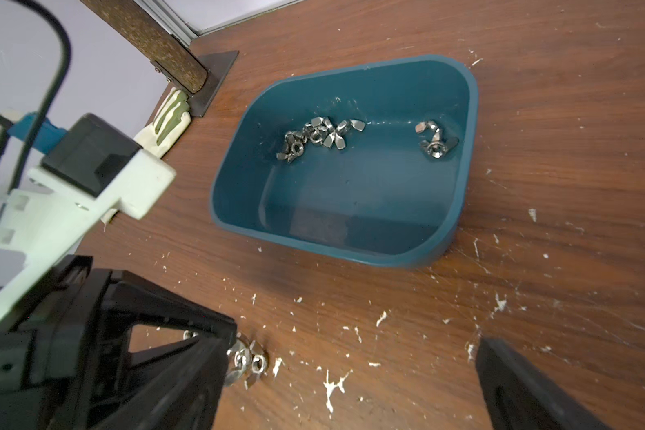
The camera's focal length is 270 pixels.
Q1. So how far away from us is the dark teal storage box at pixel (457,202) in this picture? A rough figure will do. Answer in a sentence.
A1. From where the picture was taken, the dark teal storage box at pixel (457,202) is about 168 millimeters away.

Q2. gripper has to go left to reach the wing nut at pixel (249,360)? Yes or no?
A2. Yes

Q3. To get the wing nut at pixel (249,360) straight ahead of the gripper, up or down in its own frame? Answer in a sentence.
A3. To aim directly at the wing nut at pixel (249,360), the end effector must shift, in its own frame, down.

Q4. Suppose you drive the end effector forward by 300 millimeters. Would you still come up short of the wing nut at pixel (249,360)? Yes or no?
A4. No

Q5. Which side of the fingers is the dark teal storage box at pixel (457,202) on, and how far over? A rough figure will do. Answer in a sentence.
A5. To be in line with the dark teal storage box at pixel (457,202), the fingertips should slide 71 millimeters right.

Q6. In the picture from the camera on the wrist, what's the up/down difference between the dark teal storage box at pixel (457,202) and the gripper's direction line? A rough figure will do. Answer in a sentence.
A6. The vertical component of the dark teal storage box at pixel (457,202)'s offset from the gripper axis, in the wrist image, is 11 millimeters up.

